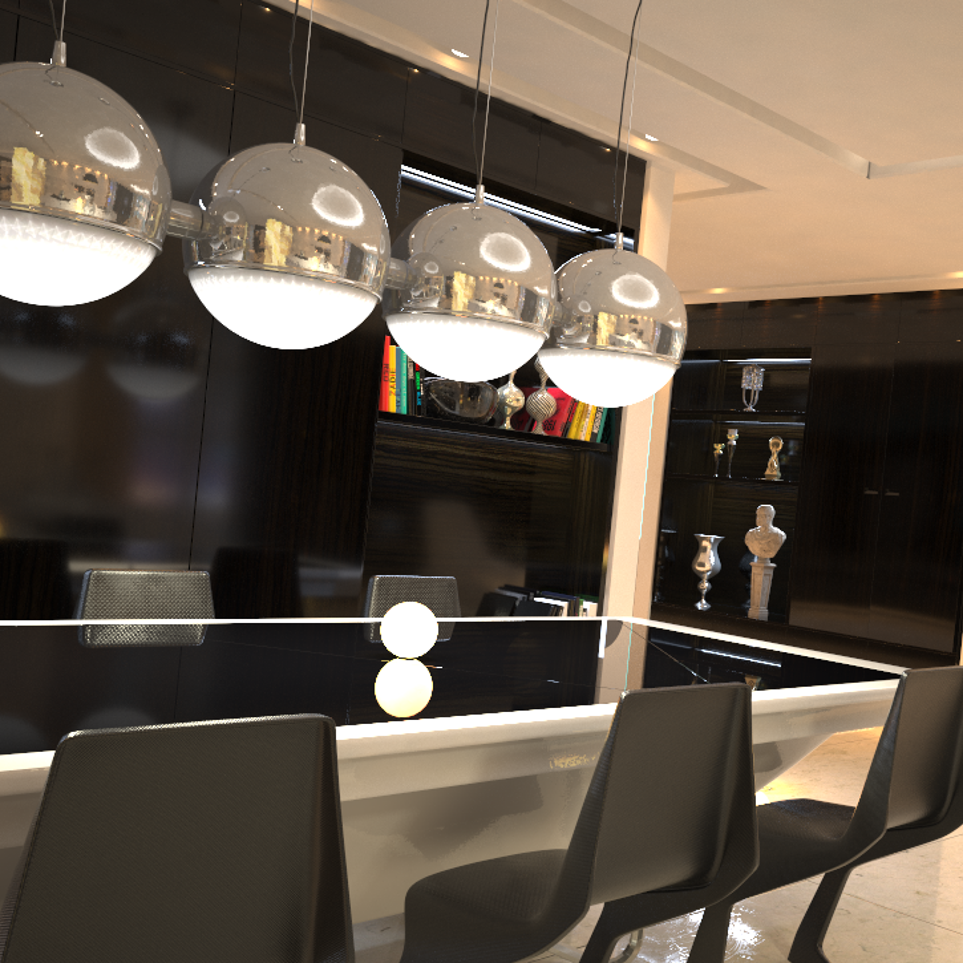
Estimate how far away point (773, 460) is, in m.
8.279
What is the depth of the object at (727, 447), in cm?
859.6
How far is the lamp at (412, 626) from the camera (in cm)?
264.3
